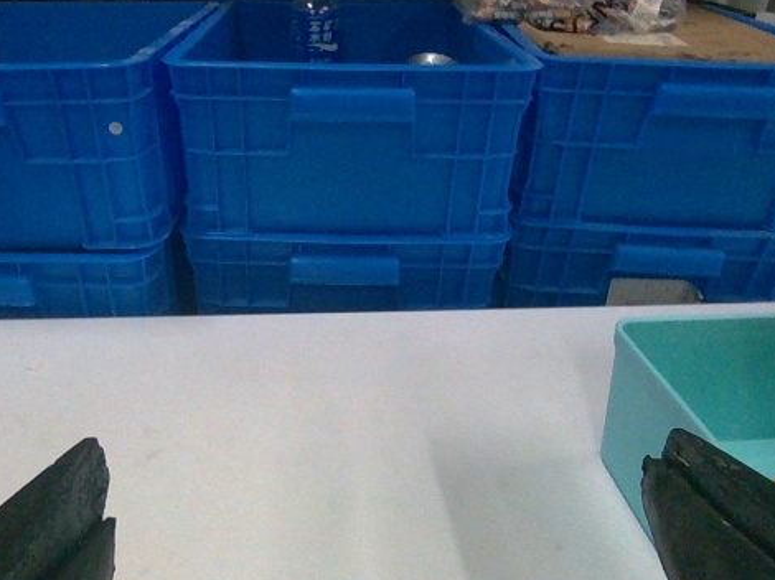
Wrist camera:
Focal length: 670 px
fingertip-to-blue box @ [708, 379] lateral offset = Right 24.0 centimetres
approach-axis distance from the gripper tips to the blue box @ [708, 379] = 26.4 centimetres
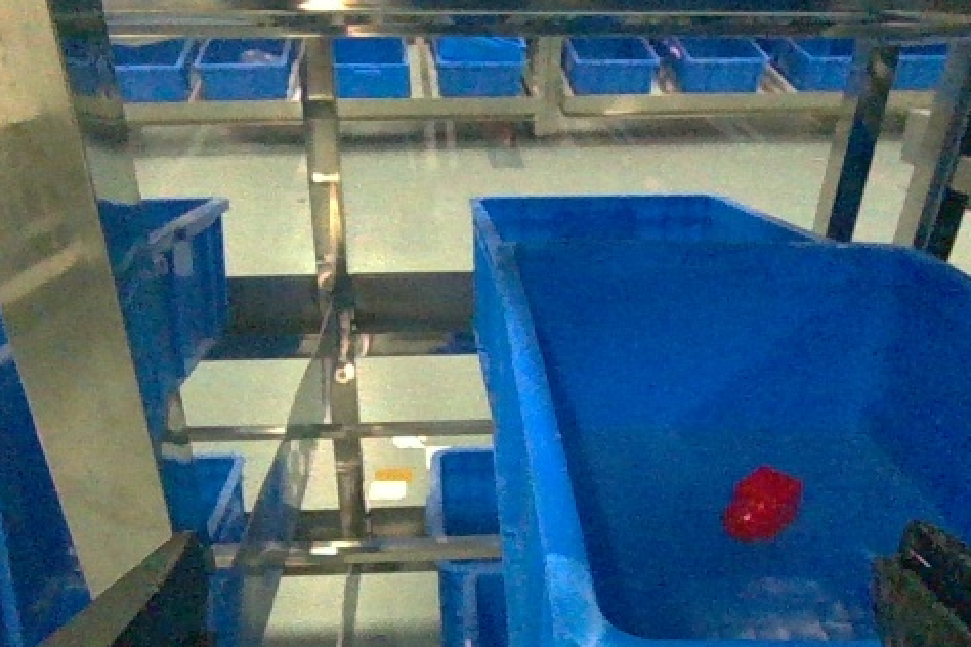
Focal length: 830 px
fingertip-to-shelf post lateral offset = Left 14.3 centimetres
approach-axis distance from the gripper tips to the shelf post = 14.9 centimetres
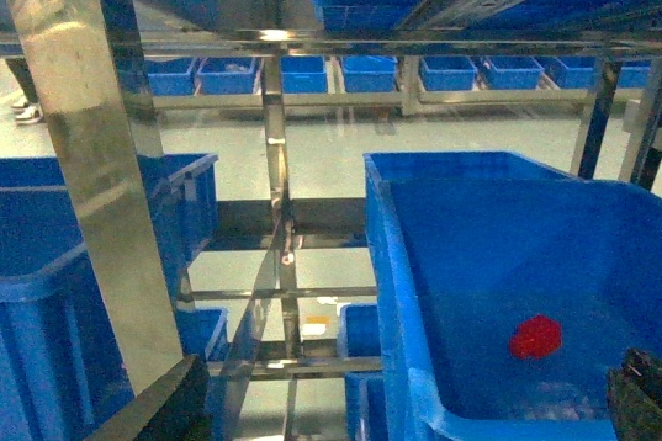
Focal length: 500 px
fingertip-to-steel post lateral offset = Left 14.4 centimetres
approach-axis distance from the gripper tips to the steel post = 15.0 centimetres
